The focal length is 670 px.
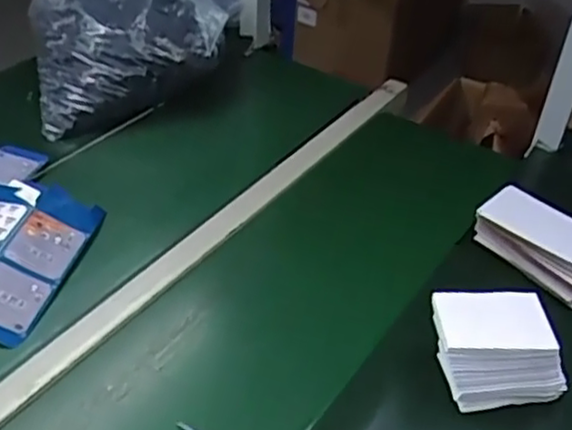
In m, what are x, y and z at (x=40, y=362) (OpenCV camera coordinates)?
(-0.253, 0.151, 0.695)

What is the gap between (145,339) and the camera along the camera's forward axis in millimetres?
729

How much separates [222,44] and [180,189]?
26.1cm

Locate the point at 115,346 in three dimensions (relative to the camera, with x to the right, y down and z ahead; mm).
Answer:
(-181, 139, 714)

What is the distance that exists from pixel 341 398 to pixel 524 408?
19.3 centimetres

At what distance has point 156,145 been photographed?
1.106 metres

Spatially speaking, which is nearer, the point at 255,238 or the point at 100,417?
the point at 100,417

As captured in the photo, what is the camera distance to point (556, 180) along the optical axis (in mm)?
989

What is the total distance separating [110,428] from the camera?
672mm

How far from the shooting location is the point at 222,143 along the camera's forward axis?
3.934 feet

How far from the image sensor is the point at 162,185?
3.732 feet

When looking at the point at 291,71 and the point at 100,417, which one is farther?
the point at 291,71

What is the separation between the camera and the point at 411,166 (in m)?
1.080

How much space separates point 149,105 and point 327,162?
29.9 centimetres

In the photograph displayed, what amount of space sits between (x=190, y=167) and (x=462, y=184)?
46.1 cm

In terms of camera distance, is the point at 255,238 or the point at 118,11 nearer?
the point at 255,238

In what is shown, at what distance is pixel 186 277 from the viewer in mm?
789

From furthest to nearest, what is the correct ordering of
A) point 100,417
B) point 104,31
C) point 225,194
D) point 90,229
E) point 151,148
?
point 225,194, point 151,148, point 104,31, point 90,229, point 100,417

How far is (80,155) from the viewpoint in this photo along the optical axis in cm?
98.2

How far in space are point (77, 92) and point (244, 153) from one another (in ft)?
1.133

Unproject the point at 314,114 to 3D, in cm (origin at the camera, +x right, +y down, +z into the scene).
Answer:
(5.3, -19.0, 127.1)

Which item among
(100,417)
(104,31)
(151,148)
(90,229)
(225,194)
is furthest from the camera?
(225,194)

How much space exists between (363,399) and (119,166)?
1.929 ft
